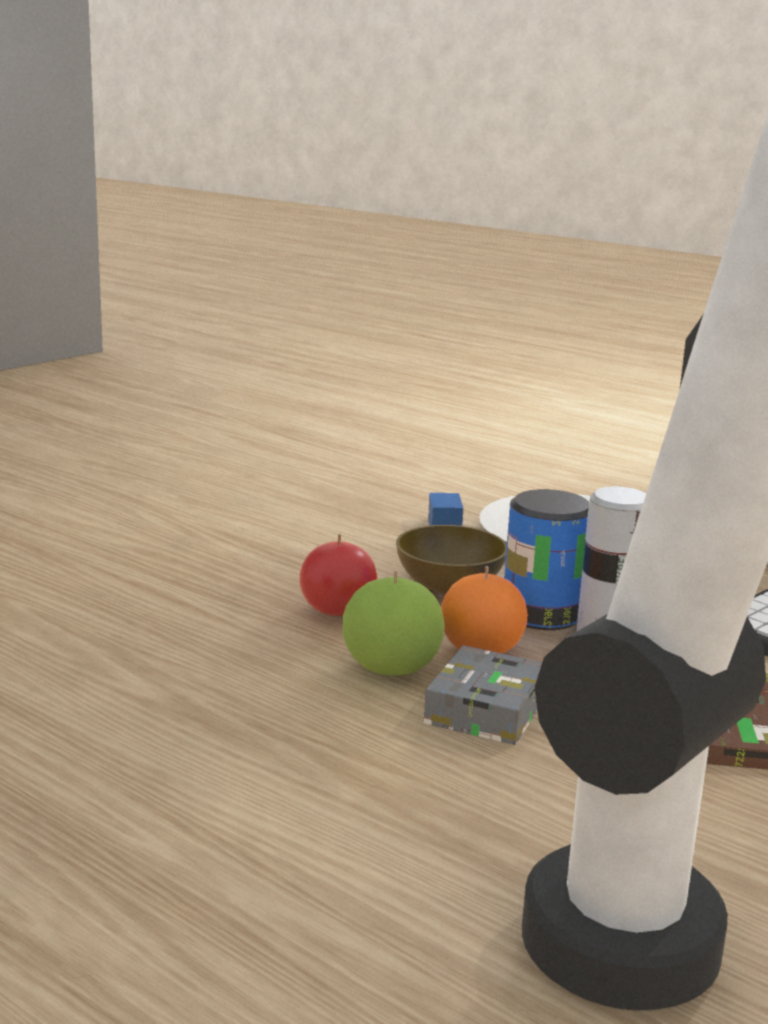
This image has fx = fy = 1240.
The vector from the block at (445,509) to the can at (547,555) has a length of 24.9 centimetres.
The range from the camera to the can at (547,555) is 107.2 centimetres.
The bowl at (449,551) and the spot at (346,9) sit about 327.8 centimetres from each other.
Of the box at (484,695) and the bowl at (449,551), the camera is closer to the box.
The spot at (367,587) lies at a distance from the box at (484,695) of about 13.8 centimetres.
